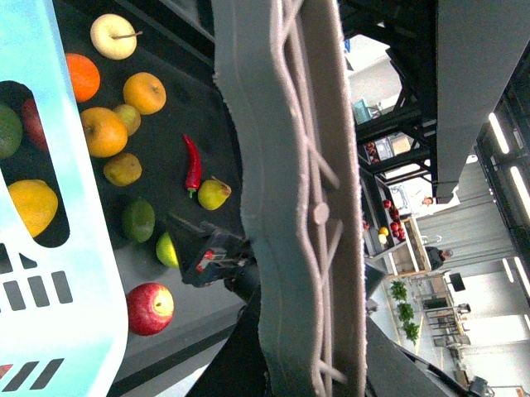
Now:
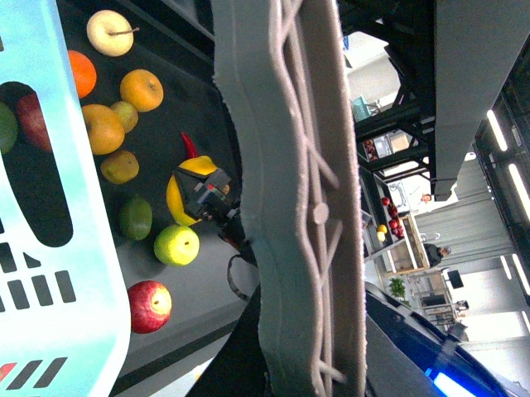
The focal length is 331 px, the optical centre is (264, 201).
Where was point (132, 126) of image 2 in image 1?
[134, 129]
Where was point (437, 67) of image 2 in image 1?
[439, 70]
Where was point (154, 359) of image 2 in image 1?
[156, 361]
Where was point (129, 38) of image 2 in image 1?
[132, 41]
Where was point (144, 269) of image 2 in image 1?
[146, 271]
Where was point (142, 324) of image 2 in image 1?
[145, 326]
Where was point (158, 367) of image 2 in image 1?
[160, 369]
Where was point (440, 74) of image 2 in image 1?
[441, 77]
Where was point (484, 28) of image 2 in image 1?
[486, 32]
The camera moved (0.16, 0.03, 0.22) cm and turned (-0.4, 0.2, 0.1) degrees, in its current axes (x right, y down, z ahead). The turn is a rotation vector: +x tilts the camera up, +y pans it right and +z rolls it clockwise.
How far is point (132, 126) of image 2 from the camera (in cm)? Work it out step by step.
In image 1: (134, 129)
Lens distortion: small
Corrected for the turn = (134, 129) rotated by (0.4, -0.2, -0.1) degrees = (132, 127)
Disparity in y = 127 - 126 = 1 px, too small to triangulate
Depth ~ 62.7 cm
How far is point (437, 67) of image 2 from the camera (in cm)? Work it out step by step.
In image 1: (439, 70)
Lens distortion: small
Corrected for the turn = (439, 70) rotated by (0.4, -0.2, -0.1) degrees = (438, 67)
Disparity in x = 438 - 437 = 1 px, too small to triangulate
Depth ~ 46.1 cm
